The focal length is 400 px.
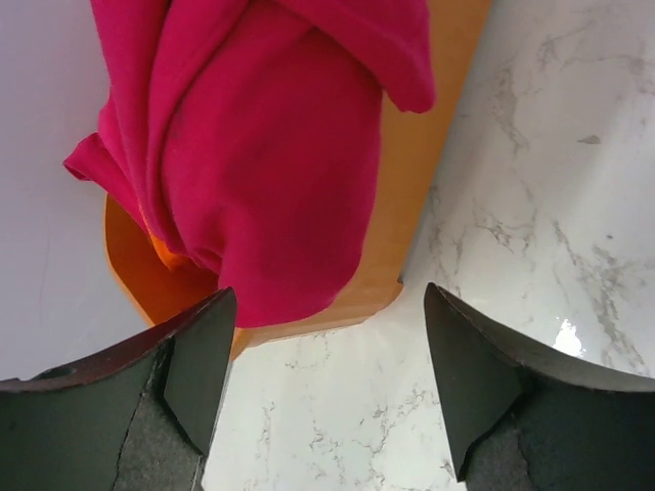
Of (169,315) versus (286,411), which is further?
(286,411)

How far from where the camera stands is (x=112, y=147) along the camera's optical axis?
1.066 ft

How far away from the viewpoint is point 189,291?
352mm

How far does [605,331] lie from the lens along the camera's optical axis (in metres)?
0.23

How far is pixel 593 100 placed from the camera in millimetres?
250

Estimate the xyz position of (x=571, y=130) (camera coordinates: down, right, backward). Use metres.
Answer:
(-0.076, 0.154, -0.257)

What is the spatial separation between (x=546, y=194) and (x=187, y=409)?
254 millimetres

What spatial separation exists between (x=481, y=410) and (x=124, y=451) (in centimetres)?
7.6

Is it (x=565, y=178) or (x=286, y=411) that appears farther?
(x=286, y=411)

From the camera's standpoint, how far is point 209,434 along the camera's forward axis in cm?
11.7

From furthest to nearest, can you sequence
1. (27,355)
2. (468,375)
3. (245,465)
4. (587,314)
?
1. (245,465)
2. (27,355)
3. (587,314)
4. (468,375)

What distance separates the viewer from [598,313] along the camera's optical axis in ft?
0.78

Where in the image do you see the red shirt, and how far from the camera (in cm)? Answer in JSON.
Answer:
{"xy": [271, 153], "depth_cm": 14.6}

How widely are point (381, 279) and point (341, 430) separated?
0.17 meters

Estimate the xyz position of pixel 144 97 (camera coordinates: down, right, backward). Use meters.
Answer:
(-0.058, -0.073, -0.155)

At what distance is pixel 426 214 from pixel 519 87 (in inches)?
4.46

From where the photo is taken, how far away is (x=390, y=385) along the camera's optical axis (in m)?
0.34

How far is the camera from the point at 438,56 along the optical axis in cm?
24.9
